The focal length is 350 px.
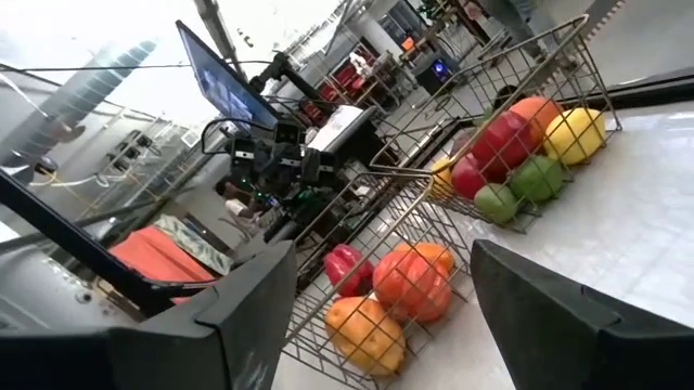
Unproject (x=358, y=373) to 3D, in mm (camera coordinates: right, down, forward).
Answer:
(10, 199, 396)

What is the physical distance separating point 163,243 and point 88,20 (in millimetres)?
2116

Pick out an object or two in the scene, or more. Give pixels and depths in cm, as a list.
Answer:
- baskets (435, 270): 36.1 cm

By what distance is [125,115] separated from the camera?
3.782 meters

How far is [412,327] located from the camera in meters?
0.385

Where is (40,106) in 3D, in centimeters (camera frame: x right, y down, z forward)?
(-262.8, -77.7, 295.3)

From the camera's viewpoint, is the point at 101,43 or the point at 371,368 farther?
the point at 101,43

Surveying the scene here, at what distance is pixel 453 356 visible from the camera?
313 mm

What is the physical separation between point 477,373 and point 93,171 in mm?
4522

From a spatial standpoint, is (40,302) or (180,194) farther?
(180,194)

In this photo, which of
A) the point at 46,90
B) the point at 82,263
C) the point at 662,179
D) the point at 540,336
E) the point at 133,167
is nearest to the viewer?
the point at 540,336

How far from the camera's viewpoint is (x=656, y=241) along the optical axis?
0.257 meters

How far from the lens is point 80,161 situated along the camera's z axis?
145.37 inches

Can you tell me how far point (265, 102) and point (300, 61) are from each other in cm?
309.2

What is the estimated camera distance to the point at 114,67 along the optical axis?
123.95 inches

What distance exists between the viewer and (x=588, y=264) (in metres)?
0.283

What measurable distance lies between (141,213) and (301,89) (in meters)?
3.369

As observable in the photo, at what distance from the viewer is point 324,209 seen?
2.436 feet
